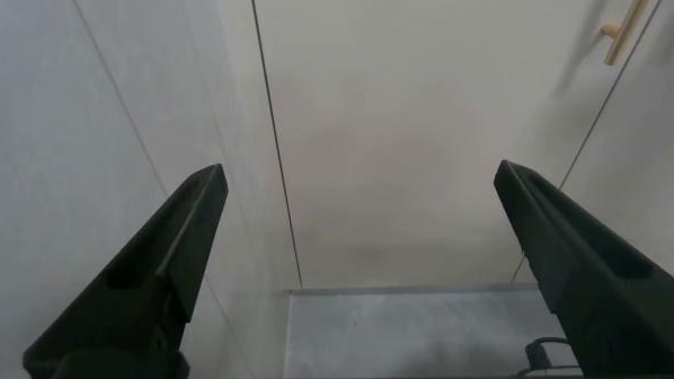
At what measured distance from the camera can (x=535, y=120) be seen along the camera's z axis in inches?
18.14

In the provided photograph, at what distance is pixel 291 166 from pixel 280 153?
0.079 feet

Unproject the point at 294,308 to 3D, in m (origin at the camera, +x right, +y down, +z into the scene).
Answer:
(-0.085, 0.240, 0.747)

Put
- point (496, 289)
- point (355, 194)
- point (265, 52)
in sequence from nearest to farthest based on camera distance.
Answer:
point (265, 52), point (355, 194), point (496, 289)

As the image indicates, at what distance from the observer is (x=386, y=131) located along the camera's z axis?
18.65 inches

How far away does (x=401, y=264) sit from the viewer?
67.2cm

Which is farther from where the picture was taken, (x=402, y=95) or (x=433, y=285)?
(x=433, y=285)

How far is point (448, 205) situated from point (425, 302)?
281 mm

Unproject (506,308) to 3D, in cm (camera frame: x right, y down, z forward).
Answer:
(34.6, 24.2, 75.0)

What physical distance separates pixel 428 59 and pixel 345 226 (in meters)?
0.292

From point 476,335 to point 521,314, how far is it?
110 millimetres

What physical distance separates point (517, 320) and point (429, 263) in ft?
0.791

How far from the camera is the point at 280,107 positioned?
447mm

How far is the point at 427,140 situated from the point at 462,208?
0.146m

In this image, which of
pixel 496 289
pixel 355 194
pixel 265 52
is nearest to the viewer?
pixel 265 52

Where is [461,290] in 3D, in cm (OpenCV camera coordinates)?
(26.0, 21.0, 77.0)

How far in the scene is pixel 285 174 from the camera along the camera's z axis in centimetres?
51.8

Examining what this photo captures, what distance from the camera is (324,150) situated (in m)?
0.492

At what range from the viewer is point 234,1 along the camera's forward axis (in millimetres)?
368

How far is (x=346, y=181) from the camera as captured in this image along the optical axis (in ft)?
1.742

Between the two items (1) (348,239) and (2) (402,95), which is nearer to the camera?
(2) (402,95)

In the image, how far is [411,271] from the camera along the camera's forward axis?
0.680 m
